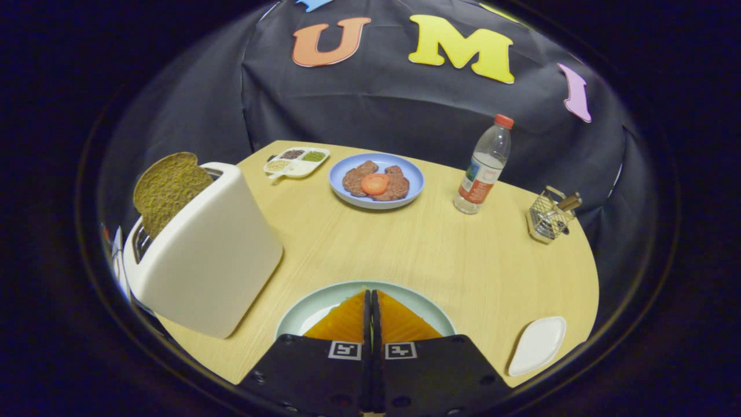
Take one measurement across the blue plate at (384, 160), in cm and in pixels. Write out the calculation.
Physical span ≈ 20.7 cm
Opposite edges: (329, 181), (424, 181)
Apparent span = 424 - 329 = 95 px
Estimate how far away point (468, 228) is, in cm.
32.7
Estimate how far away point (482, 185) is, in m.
0.303
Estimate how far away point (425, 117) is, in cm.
53.0
